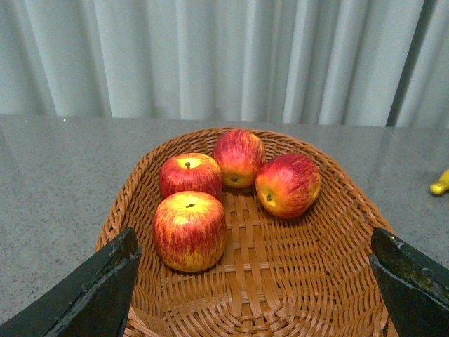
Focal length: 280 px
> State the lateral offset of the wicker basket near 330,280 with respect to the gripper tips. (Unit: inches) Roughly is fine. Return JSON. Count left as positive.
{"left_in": -3}
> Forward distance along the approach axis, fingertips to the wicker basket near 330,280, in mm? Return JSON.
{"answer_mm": 92}
